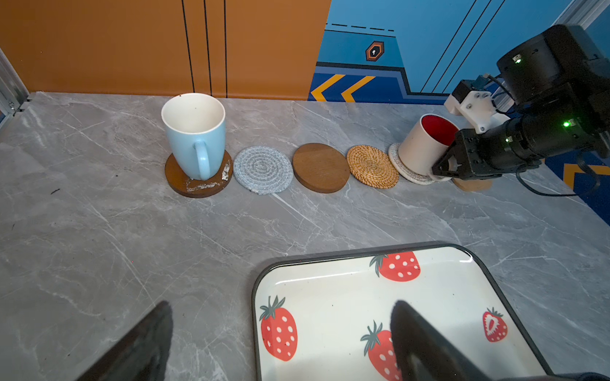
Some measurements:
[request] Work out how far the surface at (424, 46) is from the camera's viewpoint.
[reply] 593 millimeters.
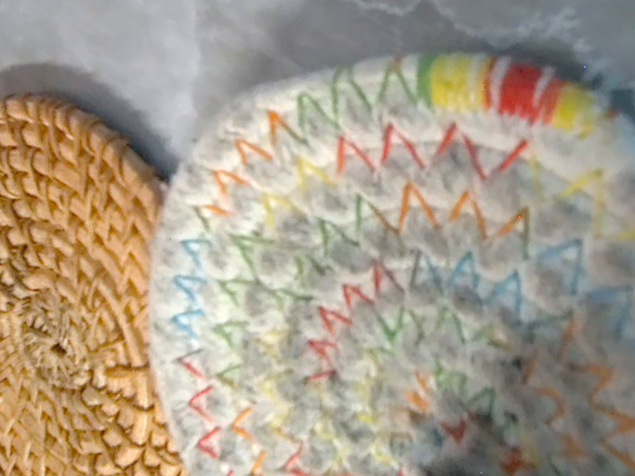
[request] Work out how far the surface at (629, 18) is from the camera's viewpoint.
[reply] 69 millimeters.
